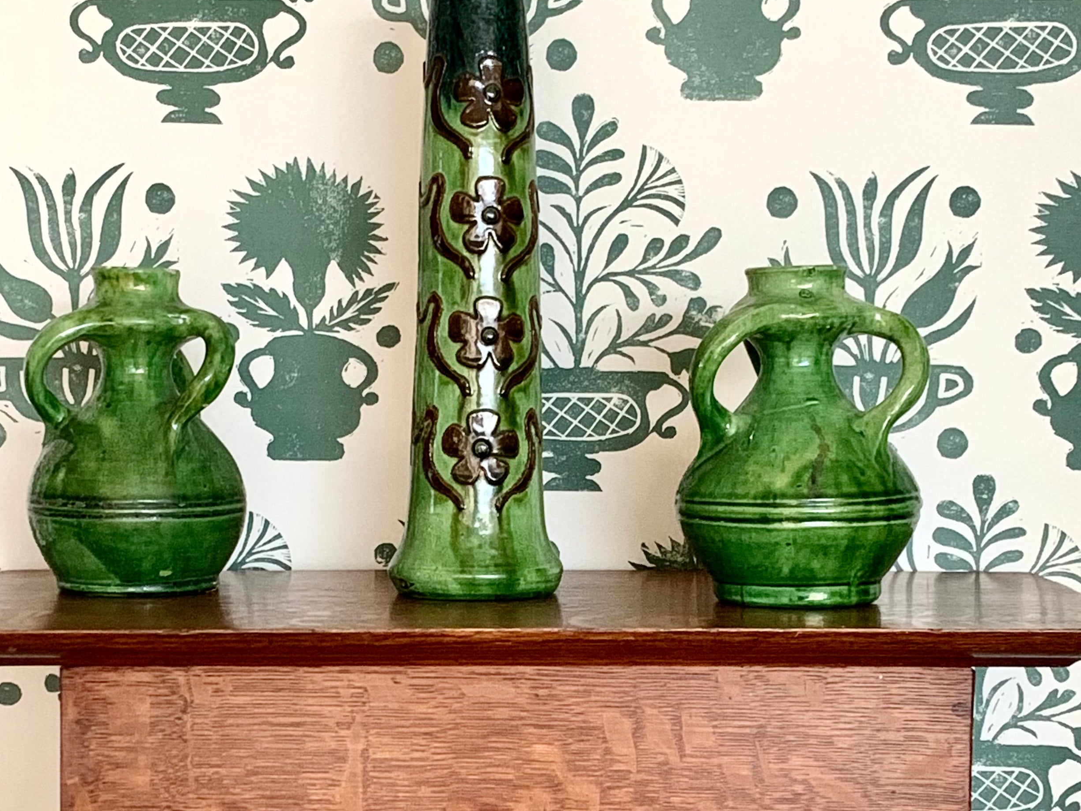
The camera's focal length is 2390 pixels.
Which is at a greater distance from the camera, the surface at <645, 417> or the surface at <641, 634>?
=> The surface at <645, 417>
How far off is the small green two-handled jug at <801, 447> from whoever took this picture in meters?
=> 1.22 metres
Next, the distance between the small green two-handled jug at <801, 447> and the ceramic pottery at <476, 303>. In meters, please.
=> 0.18 metres
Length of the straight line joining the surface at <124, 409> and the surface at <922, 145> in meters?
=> 0.50 metres
